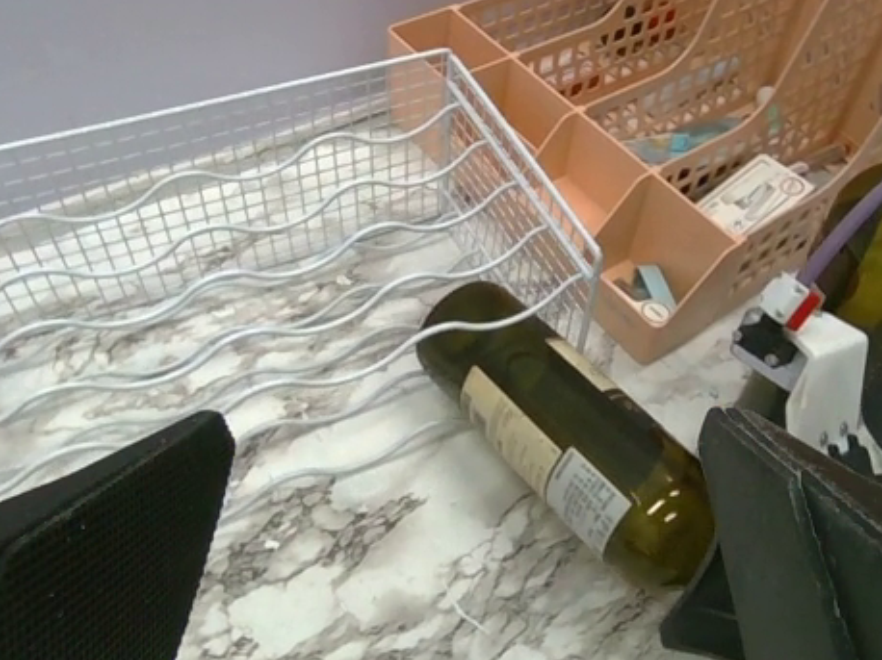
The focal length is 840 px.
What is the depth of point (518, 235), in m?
0.591
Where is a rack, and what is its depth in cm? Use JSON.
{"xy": [64, 287], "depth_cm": 58.4}
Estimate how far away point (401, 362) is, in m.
0.569
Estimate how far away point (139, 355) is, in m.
0.554
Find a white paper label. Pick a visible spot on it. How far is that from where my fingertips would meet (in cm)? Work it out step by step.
Where the fingertips would meet: pixel (465, 428), depth ≈ 14.9 cm
White paper label: pixel (586, 499), depth ≈ 42.5 cm
Ahead = object depth - fingertip depth = 42.5 - 14.9 = 27.6 cm
Right of the fingertips ≈ 4.8 cm
Down from the fingertips ≈ 7.1 cm
Straight-line distance = √(ahead² + right² + down²) = √(27.6² + 4.8² + 7.1²) = 28.9 cm
